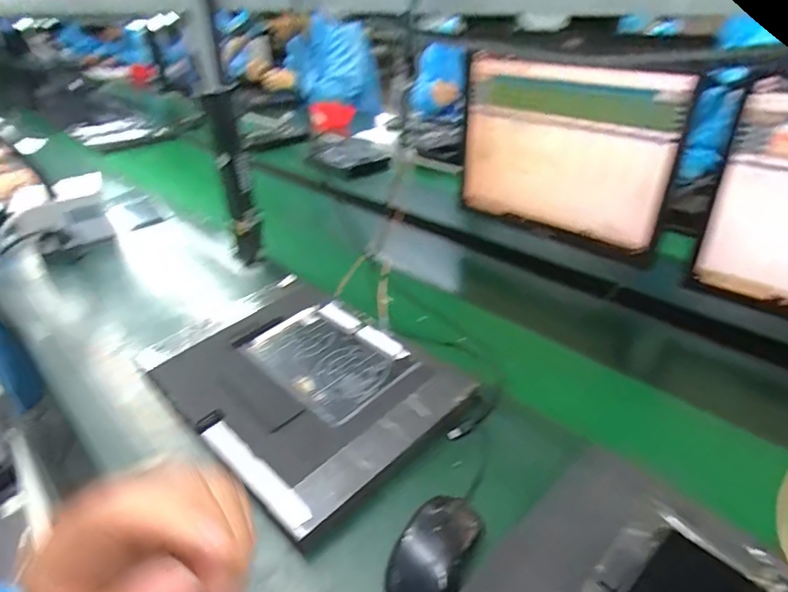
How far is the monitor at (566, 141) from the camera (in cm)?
78.5
